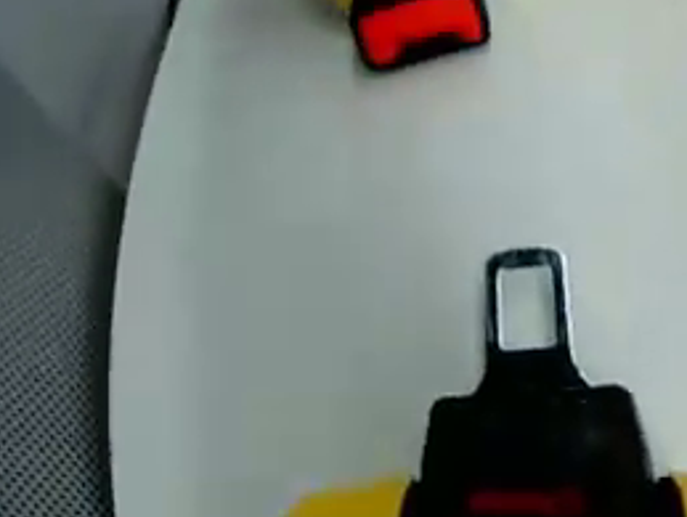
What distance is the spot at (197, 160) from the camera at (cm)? Roughly 23.5 centimeters.
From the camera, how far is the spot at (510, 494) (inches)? Roughly 4.0 inches.
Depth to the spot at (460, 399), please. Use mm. Roughly 126 millimeters.
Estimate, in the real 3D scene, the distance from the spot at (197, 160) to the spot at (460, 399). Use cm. Roughly 15.9 centimeters.
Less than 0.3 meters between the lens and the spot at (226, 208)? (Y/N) Y.
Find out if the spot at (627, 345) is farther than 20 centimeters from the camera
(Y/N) N.
